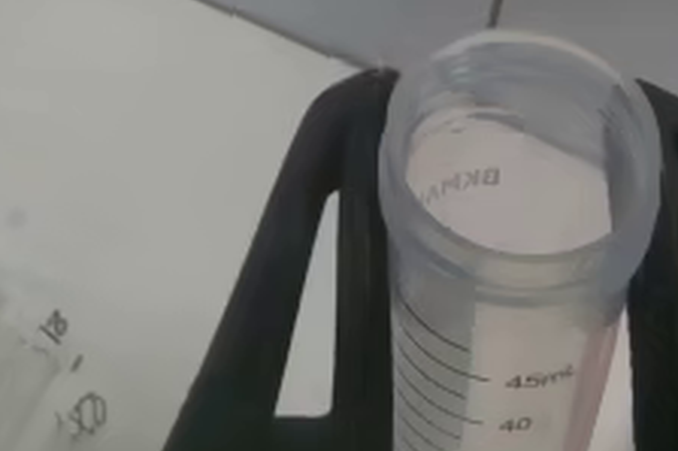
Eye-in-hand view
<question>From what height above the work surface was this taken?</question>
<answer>15.1 in</answer>
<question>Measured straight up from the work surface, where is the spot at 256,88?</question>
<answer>0.0 in</answer>
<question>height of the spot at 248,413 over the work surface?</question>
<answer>11.9 in</answer>
